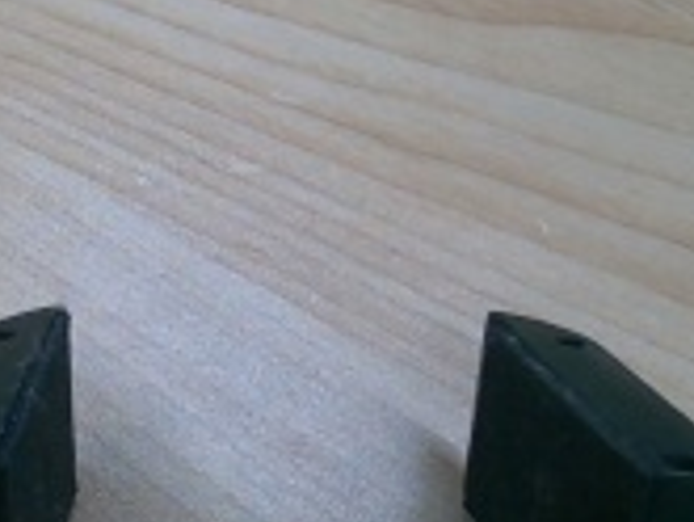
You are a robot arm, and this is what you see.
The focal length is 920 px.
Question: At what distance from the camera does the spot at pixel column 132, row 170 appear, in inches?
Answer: Maybe 5.2 inches.

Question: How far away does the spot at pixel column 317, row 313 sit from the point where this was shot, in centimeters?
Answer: The spot at pixel column 317, row 313 sits about 12.2 centimeters away.

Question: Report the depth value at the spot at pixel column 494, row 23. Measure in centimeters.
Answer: The depth is 15.9 centimeters.

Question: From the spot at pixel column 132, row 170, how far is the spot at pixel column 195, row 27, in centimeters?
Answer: Best guess: 3.1 centimeters.

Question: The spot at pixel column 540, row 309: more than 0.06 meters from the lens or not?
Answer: Yes.

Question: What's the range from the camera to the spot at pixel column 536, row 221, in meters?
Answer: The camera is 0.136 meters from the spot at pixel column 536, row 221.

